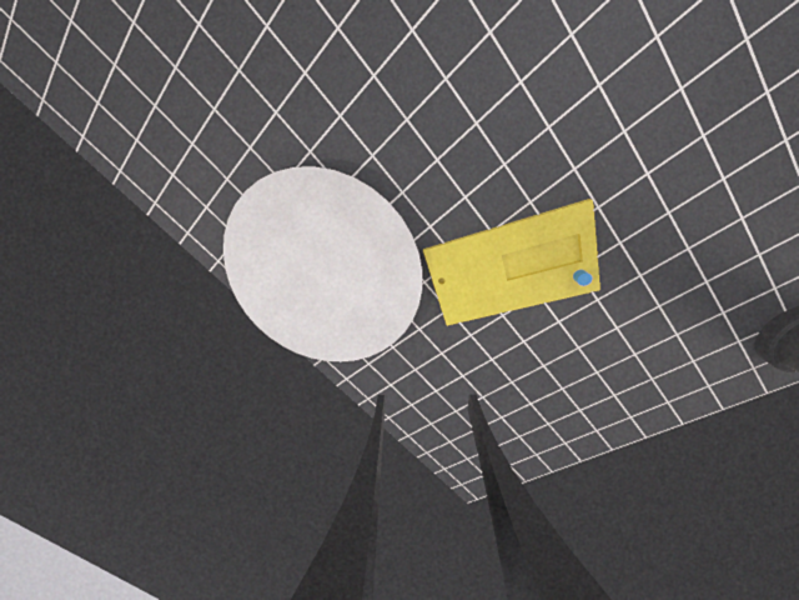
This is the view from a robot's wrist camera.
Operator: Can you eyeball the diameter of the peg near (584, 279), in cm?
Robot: 1.6
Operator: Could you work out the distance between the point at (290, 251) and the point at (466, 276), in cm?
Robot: 23.8
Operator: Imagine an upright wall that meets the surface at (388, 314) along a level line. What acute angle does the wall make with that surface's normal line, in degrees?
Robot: 23
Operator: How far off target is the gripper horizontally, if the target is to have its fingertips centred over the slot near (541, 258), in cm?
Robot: 12.9
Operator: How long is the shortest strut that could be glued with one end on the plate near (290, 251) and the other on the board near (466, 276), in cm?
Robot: 1.7
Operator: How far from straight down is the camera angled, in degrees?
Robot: 26
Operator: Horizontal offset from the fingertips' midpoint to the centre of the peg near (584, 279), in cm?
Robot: 17.9
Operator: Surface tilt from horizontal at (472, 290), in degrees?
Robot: 0
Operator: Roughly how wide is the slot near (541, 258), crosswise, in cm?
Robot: 3.5
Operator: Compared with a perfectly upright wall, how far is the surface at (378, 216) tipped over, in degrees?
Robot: 66
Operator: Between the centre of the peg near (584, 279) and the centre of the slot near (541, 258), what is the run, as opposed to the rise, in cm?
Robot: 5.2
